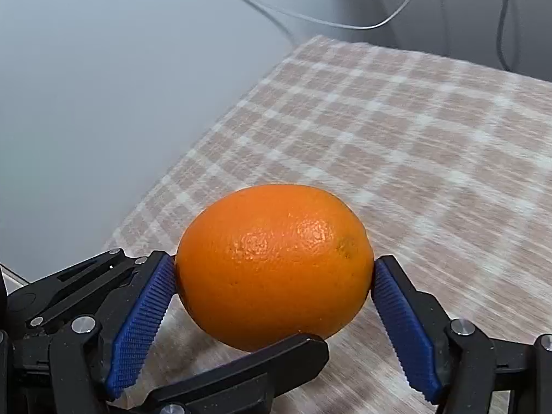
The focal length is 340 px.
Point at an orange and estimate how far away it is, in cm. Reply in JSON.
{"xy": [276, 263], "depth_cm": 9.7}
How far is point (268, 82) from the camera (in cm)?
36.8
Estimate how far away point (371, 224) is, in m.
0.197
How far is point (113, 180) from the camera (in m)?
0.328
